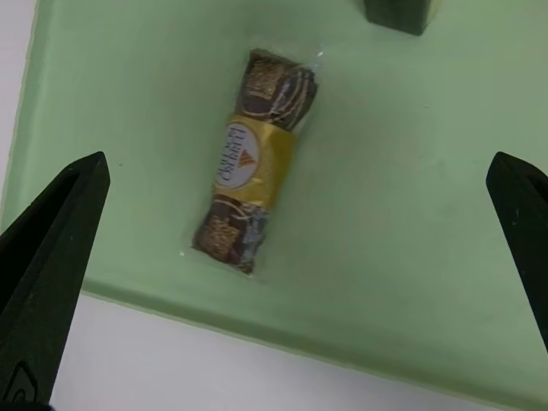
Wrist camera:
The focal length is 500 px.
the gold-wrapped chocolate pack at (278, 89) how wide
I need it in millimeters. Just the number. 37
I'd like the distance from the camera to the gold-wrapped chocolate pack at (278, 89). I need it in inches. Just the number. 10.3
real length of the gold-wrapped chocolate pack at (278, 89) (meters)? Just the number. 0.113
